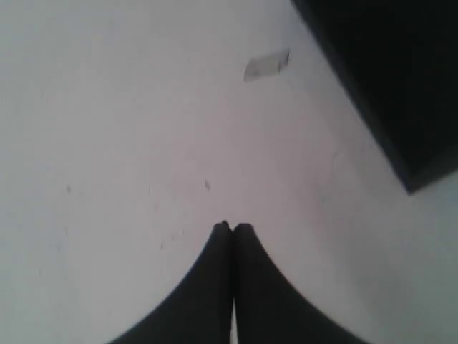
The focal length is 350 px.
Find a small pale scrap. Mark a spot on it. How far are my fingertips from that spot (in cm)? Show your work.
Where the fingertips would meet: at (232, 250), depth ≈ 12.0 cm
Small pale scrap: at (266, 64), depth ≈ 37.7 cm
Forward = object depth − fingertip depth = 37.7 − 12.0 = 25.7 cm
Right of the fingertips ≈ 4.0 cm
Down from the fingertips ≈ -12.9 cm
Distance = √(forward² + right² + down²) = √(25.7² + 4.0² + (-12.9)²) = 29.0 cm
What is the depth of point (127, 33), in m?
0.412
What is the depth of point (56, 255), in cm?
32.5
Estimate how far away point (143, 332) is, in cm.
6.2
